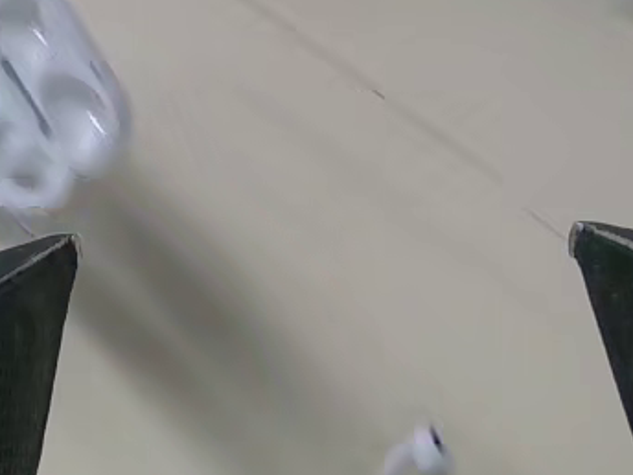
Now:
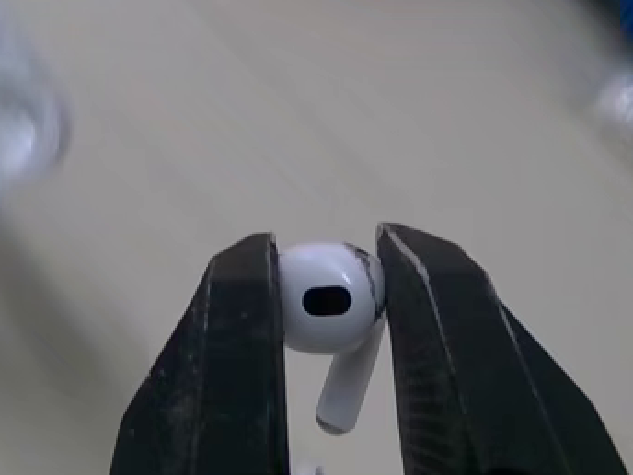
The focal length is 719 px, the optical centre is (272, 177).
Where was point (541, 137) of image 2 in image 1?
[608, 51]
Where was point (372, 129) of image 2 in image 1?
[431, 79]
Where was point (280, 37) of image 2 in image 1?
[322, 8]
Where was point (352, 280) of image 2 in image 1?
moved
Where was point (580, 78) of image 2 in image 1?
out of view
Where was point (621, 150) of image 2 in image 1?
out of view
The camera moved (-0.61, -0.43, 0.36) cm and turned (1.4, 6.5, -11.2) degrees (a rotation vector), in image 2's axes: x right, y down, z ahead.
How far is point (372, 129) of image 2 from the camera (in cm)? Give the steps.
Match in image 1: (431, 79)
Lens distortion: small
Without the rotation = (431, 79) rotated by (-1.4, -6.5, 11.2) degrees = (361, 123)
Shift in x = 361 - 372 = -11 px
Pixels from centre = 361 - 272 = 89 px
Depth = (focal length * move right - pixels from centre * move ahead) / shift = (719 * (-0.61) - 89 * 0.36) / (-11) = (-438.59 - 32.04) / (-11) = -470.63 / (-11) = 42.8 cm
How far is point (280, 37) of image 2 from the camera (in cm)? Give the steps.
Match in image 1: (322, 8)
Lens distortion: small
Without the rotation = (322, 8) rotated by (-1.4, -6.5, 11.2) degrees = (271, 32)
Shift in x = 271 - 280 = -9 px, too small to triangulate
Depth: about 46.8 cm
